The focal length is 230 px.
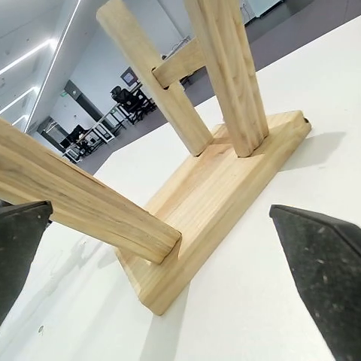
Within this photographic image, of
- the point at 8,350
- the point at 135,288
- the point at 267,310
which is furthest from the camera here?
the point at 8,350

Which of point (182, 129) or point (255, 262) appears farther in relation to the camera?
point (182, 129)

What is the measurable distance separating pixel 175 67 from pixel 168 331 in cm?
26.0

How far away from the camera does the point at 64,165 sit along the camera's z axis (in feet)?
0.54

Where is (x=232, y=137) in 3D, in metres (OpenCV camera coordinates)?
(0.055, -0.045, 0.249)

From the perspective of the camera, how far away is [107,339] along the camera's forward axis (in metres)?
0.21

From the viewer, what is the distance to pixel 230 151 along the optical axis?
0.29 m

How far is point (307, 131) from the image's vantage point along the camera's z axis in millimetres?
244

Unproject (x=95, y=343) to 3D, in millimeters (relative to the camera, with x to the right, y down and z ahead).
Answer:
(-84, 163, 214)

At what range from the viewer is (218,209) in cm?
21.4

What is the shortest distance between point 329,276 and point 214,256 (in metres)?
0.14

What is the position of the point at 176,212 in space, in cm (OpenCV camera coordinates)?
(-0.4, 3.7, 26.1)

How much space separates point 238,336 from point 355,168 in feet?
0.48

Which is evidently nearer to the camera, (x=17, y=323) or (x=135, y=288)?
(x=135, y=288)

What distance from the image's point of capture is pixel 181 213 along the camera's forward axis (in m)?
0.25

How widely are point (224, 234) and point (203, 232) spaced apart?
0.067 ft

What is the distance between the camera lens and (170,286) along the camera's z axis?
19.5 cm

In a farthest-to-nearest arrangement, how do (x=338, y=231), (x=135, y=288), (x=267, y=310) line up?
(x=135, y=288)
(x=267, y=310)
(x=338, y=231)

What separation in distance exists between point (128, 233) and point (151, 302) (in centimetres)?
6.2

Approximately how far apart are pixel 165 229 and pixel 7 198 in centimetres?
12.9

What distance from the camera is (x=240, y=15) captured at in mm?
200

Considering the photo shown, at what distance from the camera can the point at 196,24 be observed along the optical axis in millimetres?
192

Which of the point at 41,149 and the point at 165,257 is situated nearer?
the point at 41,149
